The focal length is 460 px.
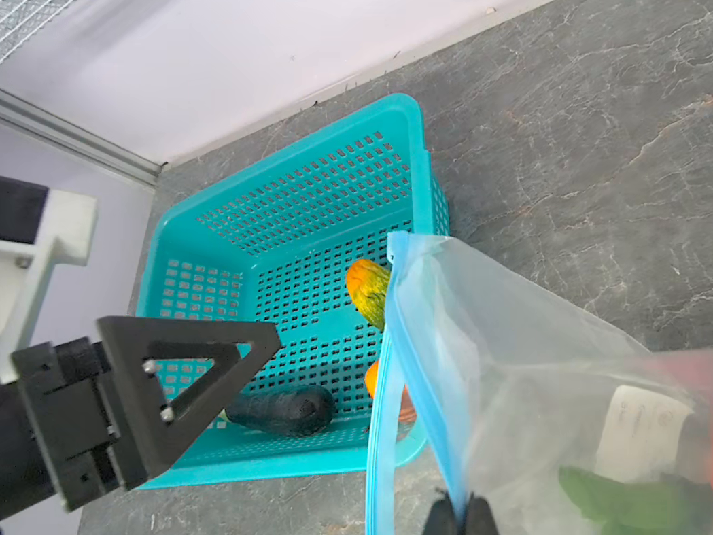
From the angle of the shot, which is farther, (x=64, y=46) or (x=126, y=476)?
(x=64, y=46)

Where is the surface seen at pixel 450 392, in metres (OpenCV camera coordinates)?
(0.021, 0.026, 0.099)

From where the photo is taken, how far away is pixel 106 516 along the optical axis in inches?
26.27

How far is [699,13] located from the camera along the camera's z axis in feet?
1.051

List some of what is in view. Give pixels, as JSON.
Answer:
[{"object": "green leaf", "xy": [638, 528]}, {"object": "zipper", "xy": [416, 371]}]

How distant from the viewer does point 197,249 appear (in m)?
0.572

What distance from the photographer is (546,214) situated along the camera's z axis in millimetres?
365

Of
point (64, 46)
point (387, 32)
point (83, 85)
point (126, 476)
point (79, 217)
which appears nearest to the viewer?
point (126, 476)

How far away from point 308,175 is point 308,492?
282 mm

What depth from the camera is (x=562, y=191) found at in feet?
1.183

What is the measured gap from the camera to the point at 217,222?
0.547 meters

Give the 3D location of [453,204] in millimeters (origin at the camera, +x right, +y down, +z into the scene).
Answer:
(96, -58, 434)

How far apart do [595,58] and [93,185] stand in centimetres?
76.9

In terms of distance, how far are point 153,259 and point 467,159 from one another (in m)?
0.350

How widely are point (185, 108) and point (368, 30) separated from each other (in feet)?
1.049

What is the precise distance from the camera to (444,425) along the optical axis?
9.6 cm

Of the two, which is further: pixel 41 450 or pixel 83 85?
pixel 83 85

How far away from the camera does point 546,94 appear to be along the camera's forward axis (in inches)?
15.61
